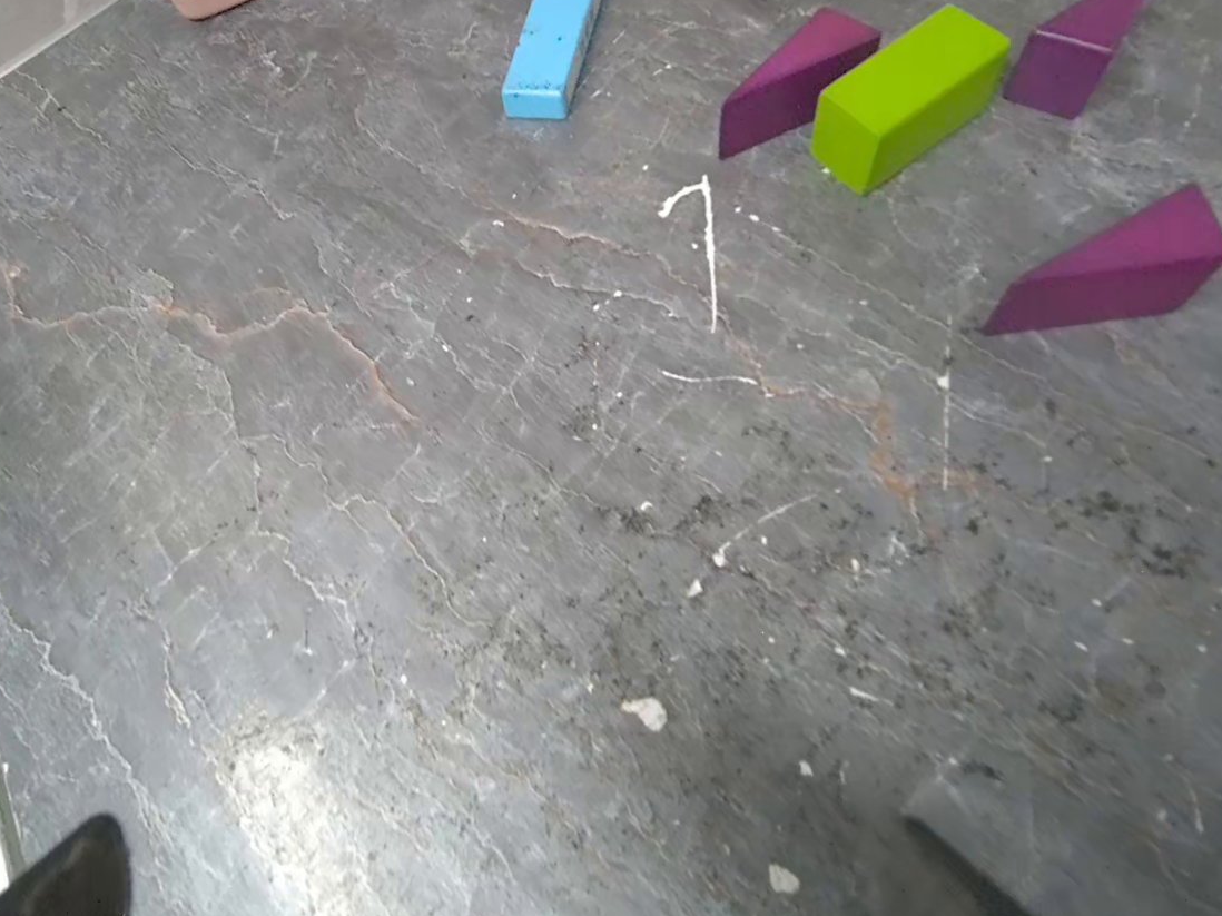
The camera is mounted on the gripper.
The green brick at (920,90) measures 3.8 centimetres across.
